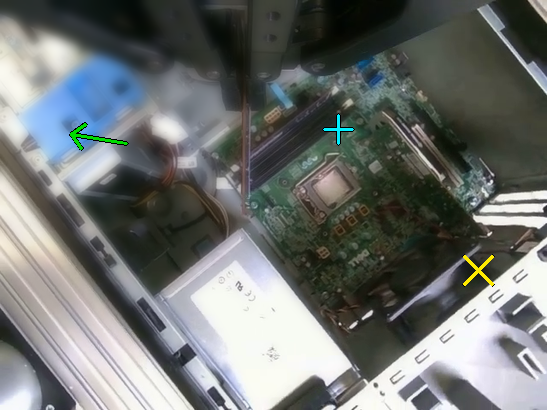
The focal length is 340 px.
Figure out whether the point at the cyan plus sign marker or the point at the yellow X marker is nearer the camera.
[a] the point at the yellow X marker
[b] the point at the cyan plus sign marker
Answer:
a
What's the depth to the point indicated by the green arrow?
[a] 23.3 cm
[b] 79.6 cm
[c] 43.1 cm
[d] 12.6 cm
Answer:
a
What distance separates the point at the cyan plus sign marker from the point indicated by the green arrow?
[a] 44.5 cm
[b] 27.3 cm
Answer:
b
